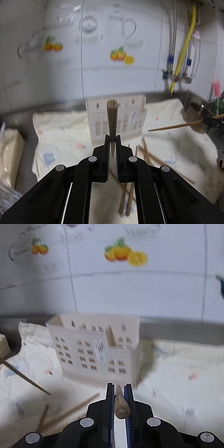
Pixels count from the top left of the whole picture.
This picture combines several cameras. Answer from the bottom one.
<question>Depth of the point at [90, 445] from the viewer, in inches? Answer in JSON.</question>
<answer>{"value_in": 2.5}</answer>
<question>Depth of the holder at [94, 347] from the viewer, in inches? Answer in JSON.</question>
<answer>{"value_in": 12.9}</answer>
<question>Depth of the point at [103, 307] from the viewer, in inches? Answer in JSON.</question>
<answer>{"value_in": 17.6}</answer>
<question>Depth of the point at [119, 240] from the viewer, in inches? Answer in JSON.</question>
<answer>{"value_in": 13.9}</answer>
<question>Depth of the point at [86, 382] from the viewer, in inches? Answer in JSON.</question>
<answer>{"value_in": 15.2}</answer>
